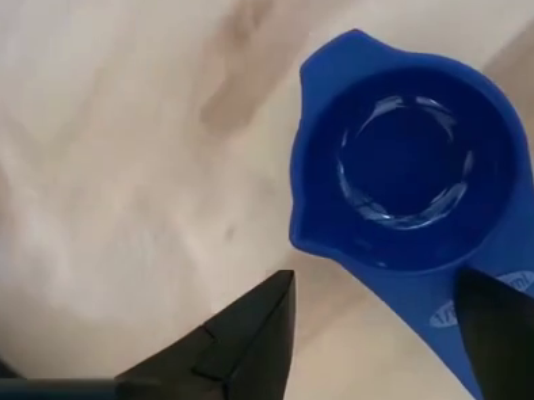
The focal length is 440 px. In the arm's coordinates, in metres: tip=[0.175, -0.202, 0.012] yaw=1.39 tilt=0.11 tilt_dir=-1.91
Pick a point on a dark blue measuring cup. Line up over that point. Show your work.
Dark blue measuring cup: pixel (414, 187)
Where the gripper would land: (375, 288)
Error right in the picture ~ 0.009 m
Error up in the picture ~ 0.022 m
Picture right, in the arm's axes = (cos(yaw), sin(yaw)) = (cos(1.39), sin(1.39)) = (0.180, 0.984)
Picture up, in the arm's axes = (-sin(yaw), cos(yaw)) = (-0.984, 0.180)
Move = error right * picture right + error up * picture up = 0.009 * (0.180, 0.984) + 0.022 * (-0.984, 0.180) = (-0.020, 0.013) m
New position = tip + move = (0.175, -0.202) + (-0.020, 0.013) = (0.155, -0.189) m
Length of the move = sqrt((-0.020)**2 + 0.013**2) = 0.024 m
Lined up before the move (within 0.02 m)? 0.024 >= 0.02, so no
